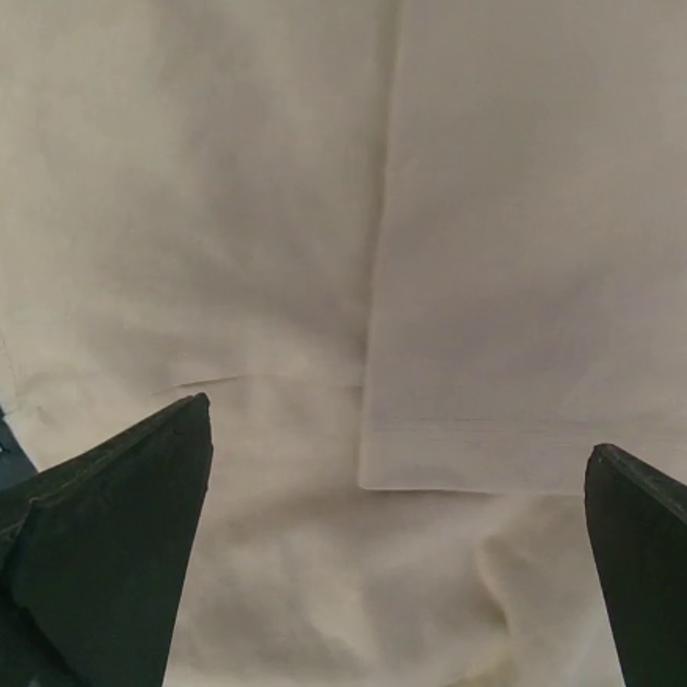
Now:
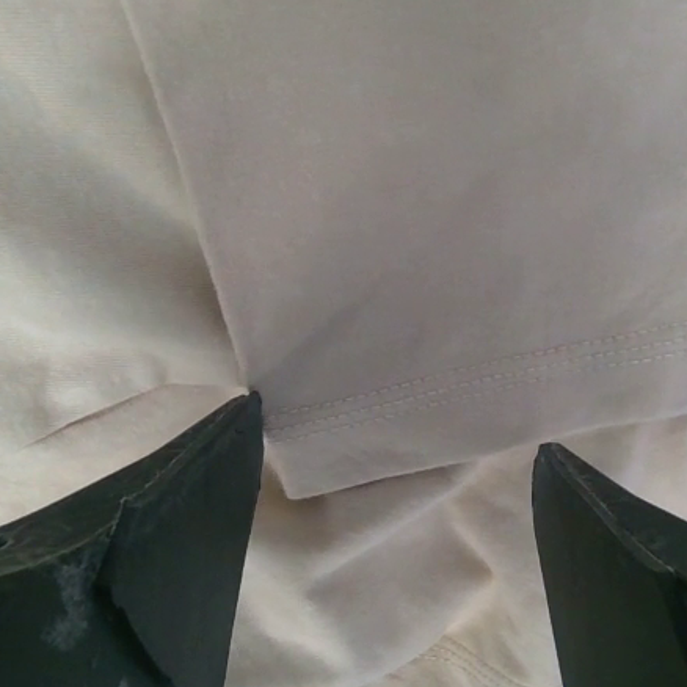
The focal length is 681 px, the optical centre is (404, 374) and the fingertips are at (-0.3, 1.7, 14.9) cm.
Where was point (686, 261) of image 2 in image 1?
out of view
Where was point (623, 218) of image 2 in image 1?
[671, 340]
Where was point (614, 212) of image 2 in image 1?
[665, 334]
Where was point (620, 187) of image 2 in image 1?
[673, 317]
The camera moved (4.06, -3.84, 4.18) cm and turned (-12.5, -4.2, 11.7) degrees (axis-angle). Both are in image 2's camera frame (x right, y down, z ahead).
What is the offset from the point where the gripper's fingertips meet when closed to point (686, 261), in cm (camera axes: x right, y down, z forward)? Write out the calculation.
Same point in image 1: out of view, so can't triangulate
Depth: about 16.3 cm
Right of the camera = (x - centre x) * depth / focal length = (686 - 404) * 16.3 / 681 = 6.7 cm
Down from the camera = (y - centre y) * depth / focal length = (261 - 374) * 16.3 / 681 = -2.7 cm
From the fingertips = (right, down, depth) - fingertips = (6.7, -2.7, 16.3) - (-0.3, 1.7, 14.9) = (7.0, -4.4, 1.4) cm
Between the fingers? no
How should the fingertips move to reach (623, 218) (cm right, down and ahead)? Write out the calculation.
Same point in image 1: (671, 340)
Lens distortion: small
With the camera's turn undone = (671, 340) rotated by (12.5, 4.2, -11.7) degrees = (715, 120)
Parallax in y = 120 - 218 = -98 px
Pixels from centre = 120 - 374 = -254 px
Depth = (focal length * move down - pixels from centre * move ahead) / parallax = (681 * (-3.84) - (-254) * 4.18) / (-98) = (-2615.04 - (-1061.72)) / (-98) = -1553.32 / (-98) = 15.9 cm
Right of the camera = (x - centre x) * depth / focal length = (623 - 404) * 15.9 / 681 = 5.1 cm
Down from the camera = (y - centre y) * depth / focal length = (218 - 374) * 15.9 / 681 = -3.6 cm
From the fingertips = (right, down, depth) - fingertips = (5.1, -3.6, 15.9) - (-0.3, 1.7, 14.9) = (5.4, -5.3, 1.0) cm
Between the fingers? no
